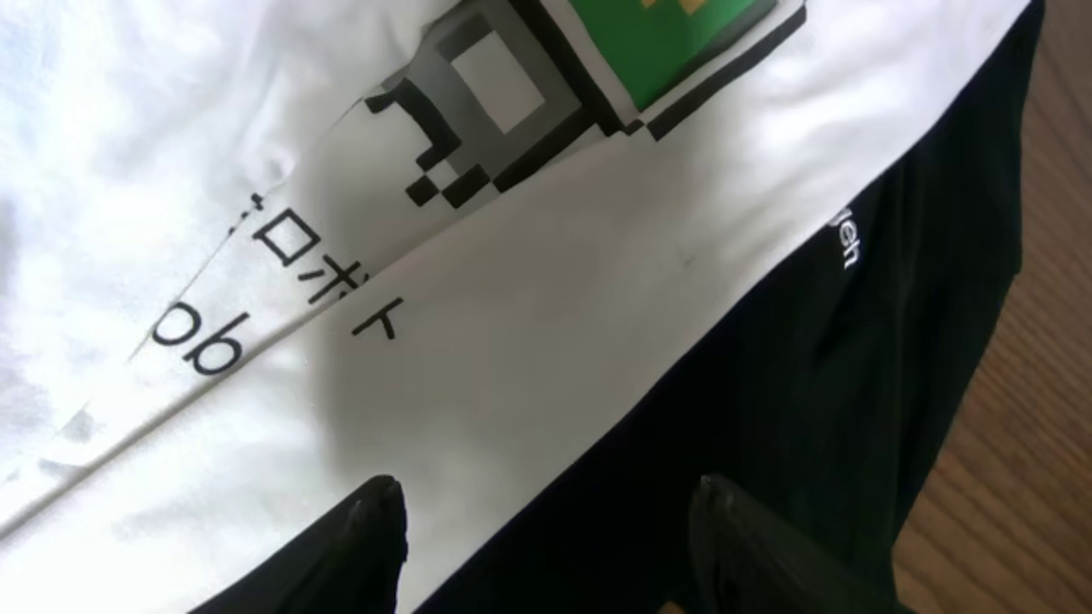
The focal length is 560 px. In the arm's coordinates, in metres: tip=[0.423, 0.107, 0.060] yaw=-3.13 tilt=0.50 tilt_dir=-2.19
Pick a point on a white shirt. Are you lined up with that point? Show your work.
White shirt: pixel (511, 324)
Spot straight below the gripper: (485, 426)
Gap right in the picture ≈ 0.006 m
Gap up in the picture ≈ 0.026 m
Picture right, in the arm's axes = (cos(yaw), sin(yaw)) = (cos(-3.13), sin(-3.13)) = (-1.000, -0.012)
Picture up, in the arm's axes = (-sin(yaw), cos(yaw)) = (0.012, -1.000)
Move = gap right · picture right + gap up · picture up = 0.006 · (-1.000, -0.012) + 0.026 · (0.012, -1.000) = (-0.006, -0.026) m
Goal = tip + move = (0.423, 0.107) + (-0.006, -0.026) = (0.417, 0.081) m
Distance to move = √((-0.006)² + (-0.026)²) = 0.027 m
Lined up (within 0.02 m)? 0.027 ≥ 0.02, so no
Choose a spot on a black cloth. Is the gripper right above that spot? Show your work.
Black cloth: pixel (853, 393)
Spot straight below the gripper: (485, 426)
Gap right in the picture ≈ 0.120 m
Gap up in the picture ≈ 0.003 m
Picture right, in the arm's axes = (cos(yaw), sin(yaw)) = (cos(-3.13), sin(-3.13)) = (-1.000, -0.012)
Picture up, in the arm's axes = (-sin(yaw), cos(yaw)) = (0.012, -1.000)
Move = gap right · picture right + gap up · picture up = 0.120 · (-1.000, -0.012) + 0.003 · (0.012, -1.000) = (-0.120, -0.004) m
Goal = tip + move = (0.423, 0.107) + (-0.120, -0.004) = (0.303, 0.103) m
Distance to move = √((-0.120)² + (-0.004)²) = 0.120 m
Lined up (within 0.02 m)? 0.120 ≥ 0.02, so no
